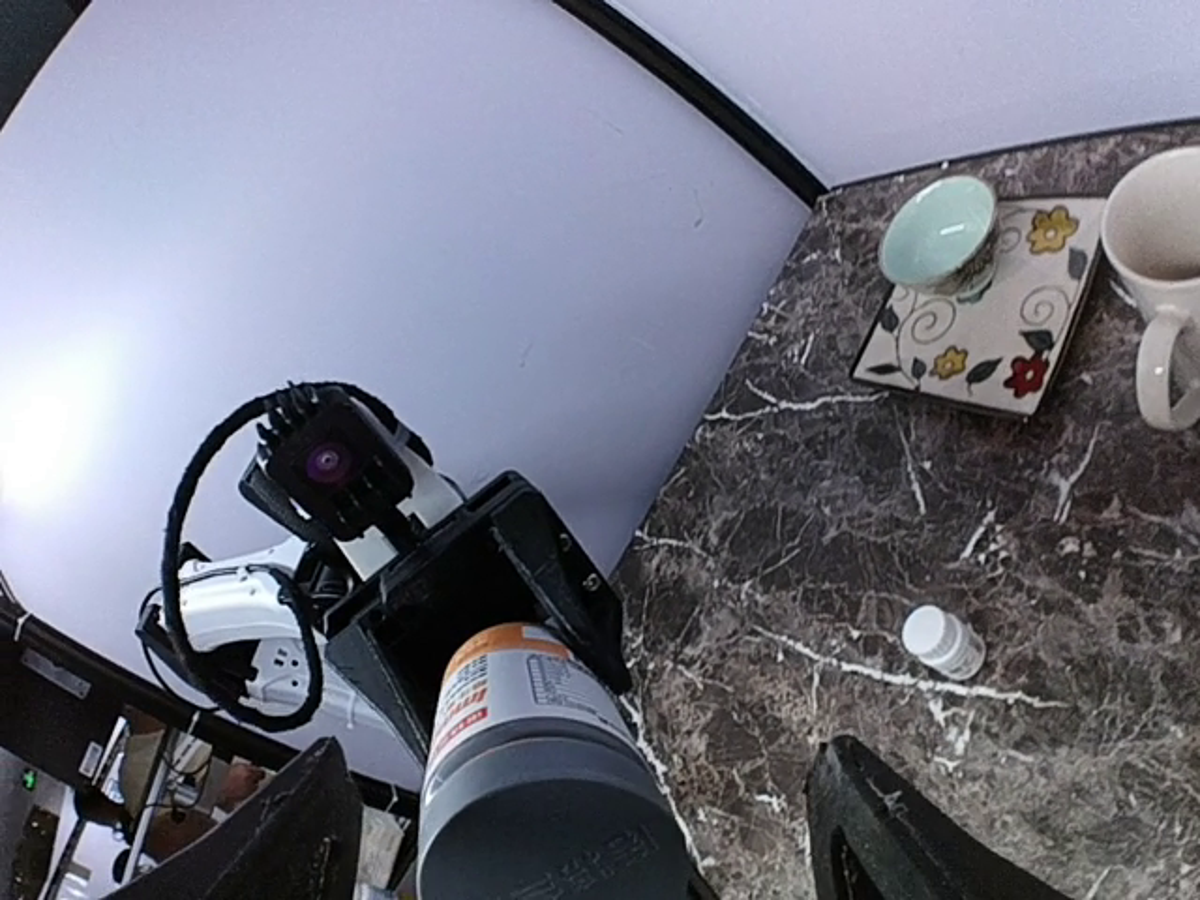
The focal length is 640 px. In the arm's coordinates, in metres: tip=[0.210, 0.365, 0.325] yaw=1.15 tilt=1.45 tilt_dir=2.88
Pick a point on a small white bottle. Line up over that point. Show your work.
Small white bottle: at (940, 638)
Where the gripper would land: (631, 791)
Offset right in the picture ≈ -0.013 m (measured parallel to the ground, though from here the point appears right of the landing spot)
Offset up in the picture ≈ 0.141 m
Picture right, in the arm's axes = (cos(yaw), sin(yaw)) = (cos(1.15), sin(1.15)) = (0.408, 0.913)
Picture up, in the arm's axes = (-sin(yaw), cos(yaw)) = (-0.913, 0.408)
Move = offset right × picture right + offset up × picture up = -0.013 × (0.408, 0.913) + 0.141 × (-0.913, 0.408) = (-0.134, 0.046) m
Goal = tip + move = (0.210, 0.365) + (-0.134, 0.046) = (0.076, 0.411) m
Length of the move = √((-0.134)² + 0.046²) = 0.142 m
Lined up before the move (within 0.02 m)? 0.142 ≥ 0.02, so no
